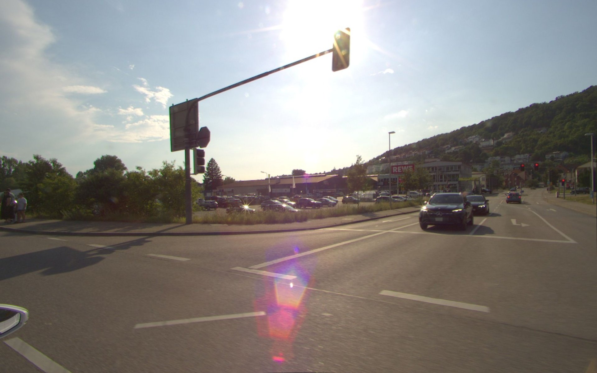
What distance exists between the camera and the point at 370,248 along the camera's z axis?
8772 millimetres

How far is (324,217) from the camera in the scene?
20.6 metres

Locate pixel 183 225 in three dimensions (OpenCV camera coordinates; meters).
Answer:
(-5.07, 1.40, 13.44)

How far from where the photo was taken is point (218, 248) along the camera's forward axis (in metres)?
8.49

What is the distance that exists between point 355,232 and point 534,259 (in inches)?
256

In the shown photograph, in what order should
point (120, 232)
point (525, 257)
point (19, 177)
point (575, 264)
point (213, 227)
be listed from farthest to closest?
1. point (19, 177)
2. point (213, 227)
3. point (120, 232)
4. point (525, 257)
5. point (575, 264)

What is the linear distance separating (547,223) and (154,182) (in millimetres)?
21704

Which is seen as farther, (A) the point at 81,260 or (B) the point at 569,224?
(B) the point at 569,224

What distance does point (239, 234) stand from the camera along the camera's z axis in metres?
12.4

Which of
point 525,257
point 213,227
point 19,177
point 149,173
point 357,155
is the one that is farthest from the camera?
point 357,155

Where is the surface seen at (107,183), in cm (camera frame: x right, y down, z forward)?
(-1001, -44, 1594)

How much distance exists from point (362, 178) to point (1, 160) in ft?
85.3

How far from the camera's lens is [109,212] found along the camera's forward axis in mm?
14812

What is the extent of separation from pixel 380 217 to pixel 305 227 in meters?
9.22

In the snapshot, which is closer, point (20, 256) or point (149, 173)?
point (20, 256)

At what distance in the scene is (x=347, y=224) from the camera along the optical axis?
17.6 meters

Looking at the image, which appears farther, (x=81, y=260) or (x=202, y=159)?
(x=202, y=159)

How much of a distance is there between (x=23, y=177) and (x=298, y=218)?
808 inches

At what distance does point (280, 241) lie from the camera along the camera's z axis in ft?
32.8

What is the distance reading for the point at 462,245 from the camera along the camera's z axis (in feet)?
30.6

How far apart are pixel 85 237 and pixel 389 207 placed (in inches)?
1061

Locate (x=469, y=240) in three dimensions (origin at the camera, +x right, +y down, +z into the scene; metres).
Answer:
(5.76, 1.58, 10.32)

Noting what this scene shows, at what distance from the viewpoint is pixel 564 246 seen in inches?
364
